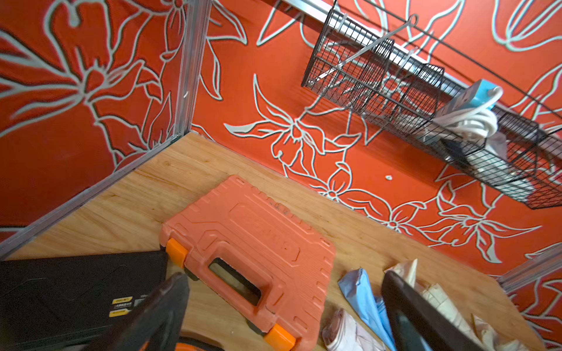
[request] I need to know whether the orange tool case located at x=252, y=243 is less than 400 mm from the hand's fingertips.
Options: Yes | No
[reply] Yes
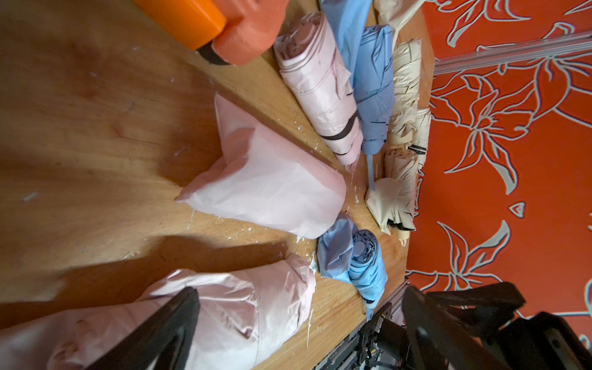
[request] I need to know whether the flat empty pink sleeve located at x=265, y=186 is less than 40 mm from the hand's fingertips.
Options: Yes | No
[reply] No
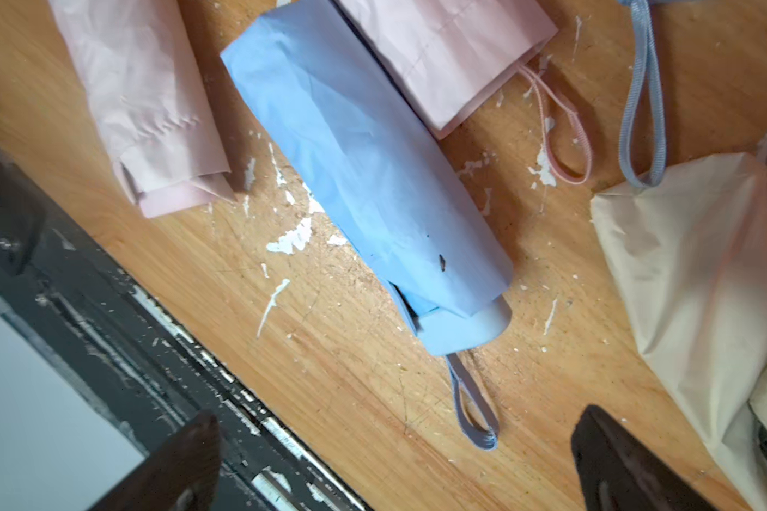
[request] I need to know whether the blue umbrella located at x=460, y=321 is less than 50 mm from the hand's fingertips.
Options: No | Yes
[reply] No
